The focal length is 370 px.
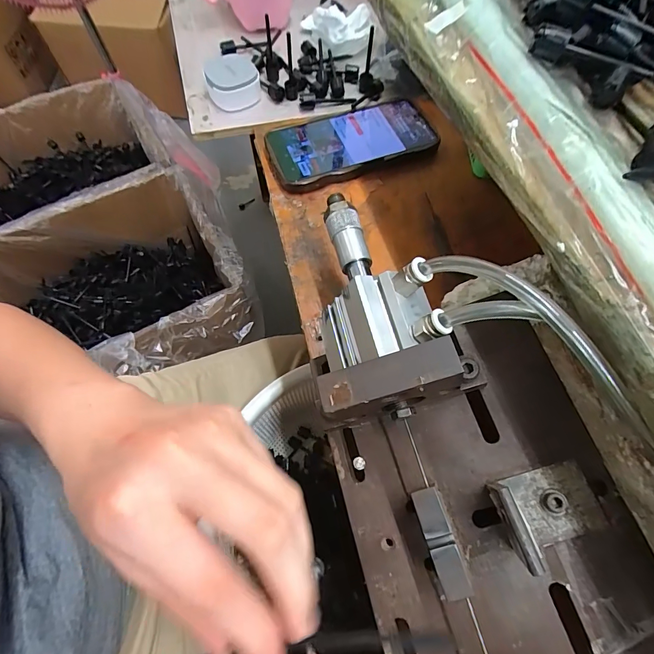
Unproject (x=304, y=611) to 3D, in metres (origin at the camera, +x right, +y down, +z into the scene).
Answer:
(-0.008, 0.105, 0.137)

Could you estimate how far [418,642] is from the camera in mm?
202

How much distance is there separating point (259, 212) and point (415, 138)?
91.0cm

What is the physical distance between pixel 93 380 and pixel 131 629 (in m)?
0.253

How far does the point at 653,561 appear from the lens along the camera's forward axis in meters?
0.186

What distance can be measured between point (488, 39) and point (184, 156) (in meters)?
0.865

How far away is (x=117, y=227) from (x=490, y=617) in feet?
2.674

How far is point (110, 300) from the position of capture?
2.341ft

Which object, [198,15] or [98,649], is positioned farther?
[198,15]

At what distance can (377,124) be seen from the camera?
375mm

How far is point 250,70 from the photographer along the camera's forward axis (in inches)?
15.62

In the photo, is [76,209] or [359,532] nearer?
[359,532]

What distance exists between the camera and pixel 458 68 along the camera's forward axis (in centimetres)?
22.5

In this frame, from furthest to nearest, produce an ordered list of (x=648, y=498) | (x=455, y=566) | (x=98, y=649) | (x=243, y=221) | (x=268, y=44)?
1. (x=243, y=221)
2. (x=268, y=44)
3. (x=98, y=649)
4. (x=648, y=498)
5. (x=455, y=566)

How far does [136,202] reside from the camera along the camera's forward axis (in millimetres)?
723

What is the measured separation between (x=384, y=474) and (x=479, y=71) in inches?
9.76

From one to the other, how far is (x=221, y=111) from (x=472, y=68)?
11.20 inches

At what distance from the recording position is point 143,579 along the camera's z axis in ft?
0.458

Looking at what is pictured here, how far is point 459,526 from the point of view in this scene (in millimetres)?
213

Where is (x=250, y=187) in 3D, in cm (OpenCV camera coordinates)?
(-25.9, -47.2, 126.2)

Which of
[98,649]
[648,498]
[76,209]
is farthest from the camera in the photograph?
[76,209]

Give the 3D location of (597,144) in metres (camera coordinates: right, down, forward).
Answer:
(0.126, -0.085, 0.175)
